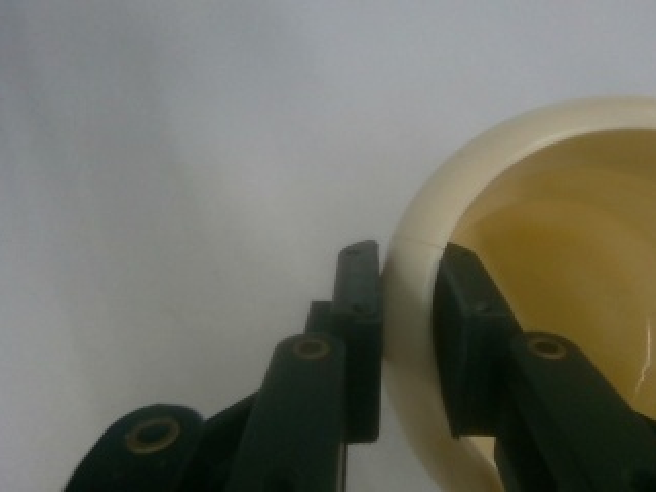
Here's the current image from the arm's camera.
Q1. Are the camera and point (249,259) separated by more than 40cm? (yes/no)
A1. No

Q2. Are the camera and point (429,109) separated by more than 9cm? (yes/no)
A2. Yes

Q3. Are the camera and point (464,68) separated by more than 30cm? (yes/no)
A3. No

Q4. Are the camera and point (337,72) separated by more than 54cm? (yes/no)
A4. No

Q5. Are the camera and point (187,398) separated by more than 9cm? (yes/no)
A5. Yes

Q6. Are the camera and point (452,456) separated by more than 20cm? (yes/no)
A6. No

